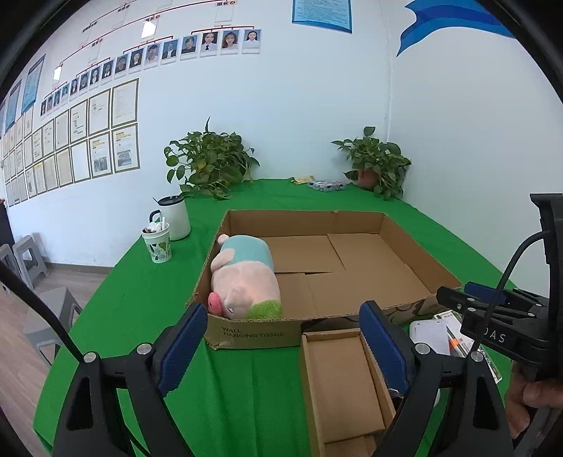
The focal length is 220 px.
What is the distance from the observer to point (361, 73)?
3.296 feet

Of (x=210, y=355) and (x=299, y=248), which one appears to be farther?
(x=299, y=248)

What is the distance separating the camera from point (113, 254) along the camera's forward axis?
153.3cm

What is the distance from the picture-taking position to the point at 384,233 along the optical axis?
67.6 centimetres

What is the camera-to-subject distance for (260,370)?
0.294 meters

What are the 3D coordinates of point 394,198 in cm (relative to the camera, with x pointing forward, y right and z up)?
(127.4, 75.8, 29.4)

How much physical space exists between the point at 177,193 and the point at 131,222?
52.7 centimetres

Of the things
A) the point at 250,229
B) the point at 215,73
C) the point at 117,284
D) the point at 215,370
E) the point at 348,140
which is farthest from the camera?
the point at 348,140

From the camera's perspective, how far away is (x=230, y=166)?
1219mm

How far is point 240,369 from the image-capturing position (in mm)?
294

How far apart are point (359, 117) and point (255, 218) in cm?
105.9

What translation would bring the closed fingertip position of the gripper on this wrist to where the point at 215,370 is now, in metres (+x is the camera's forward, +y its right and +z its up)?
(0.157, -0.103, -0.169)

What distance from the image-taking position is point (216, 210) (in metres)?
0.927

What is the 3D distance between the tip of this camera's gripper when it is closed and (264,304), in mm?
217

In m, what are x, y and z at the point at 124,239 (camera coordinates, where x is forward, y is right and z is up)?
(1.458, -1.297, 0.022)

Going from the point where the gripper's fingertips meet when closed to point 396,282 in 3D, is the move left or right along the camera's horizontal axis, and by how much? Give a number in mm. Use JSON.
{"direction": "right", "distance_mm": 292}

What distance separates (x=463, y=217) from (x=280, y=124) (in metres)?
1.137

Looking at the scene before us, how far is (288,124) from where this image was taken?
1.171 metres

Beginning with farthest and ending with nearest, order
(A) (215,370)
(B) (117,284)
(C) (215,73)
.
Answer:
(C) (215,73) > (B) (117,284) > (A) (215,370)

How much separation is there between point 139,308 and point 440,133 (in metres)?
1.471

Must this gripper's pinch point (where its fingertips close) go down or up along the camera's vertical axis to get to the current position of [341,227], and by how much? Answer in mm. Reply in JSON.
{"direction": "up", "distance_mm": 83}

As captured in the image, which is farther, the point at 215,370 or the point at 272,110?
the point at 272,110

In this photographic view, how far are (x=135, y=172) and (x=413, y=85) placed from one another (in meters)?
1.958

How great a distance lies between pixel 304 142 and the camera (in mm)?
1220

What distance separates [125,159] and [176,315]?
1.379m

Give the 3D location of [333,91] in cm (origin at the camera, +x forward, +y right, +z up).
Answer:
(108.5, 33.1, 94.3)
